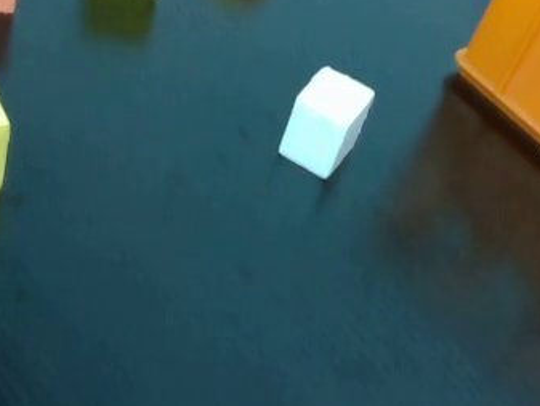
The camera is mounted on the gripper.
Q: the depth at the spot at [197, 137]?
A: 17.5 in
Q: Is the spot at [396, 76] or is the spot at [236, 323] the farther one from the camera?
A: the spot at [396, 76]
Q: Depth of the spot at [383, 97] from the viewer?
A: 20.0 in
